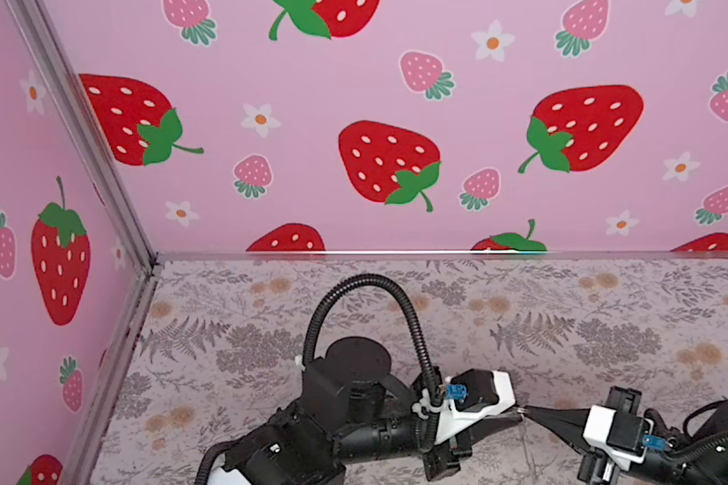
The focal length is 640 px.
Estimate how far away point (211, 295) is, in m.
1.19
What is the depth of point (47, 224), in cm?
96.0
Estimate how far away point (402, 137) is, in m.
1.09
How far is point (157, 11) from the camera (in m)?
0.91
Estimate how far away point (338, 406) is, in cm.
52.7
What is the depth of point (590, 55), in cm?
97.2
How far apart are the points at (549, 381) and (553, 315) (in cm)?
14.9
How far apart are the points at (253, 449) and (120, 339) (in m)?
0.76
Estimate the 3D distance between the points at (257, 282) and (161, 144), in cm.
28.9
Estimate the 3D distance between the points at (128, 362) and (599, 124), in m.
0.89
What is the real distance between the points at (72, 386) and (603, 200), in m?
0.96
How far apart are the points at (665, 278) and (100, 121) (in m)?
1.03
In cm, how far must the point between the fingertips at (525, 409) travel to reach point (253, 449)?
27.4
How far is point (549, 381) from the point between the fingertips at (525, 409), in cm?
42.0
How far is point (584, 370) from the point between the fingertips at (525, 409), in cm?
45.5
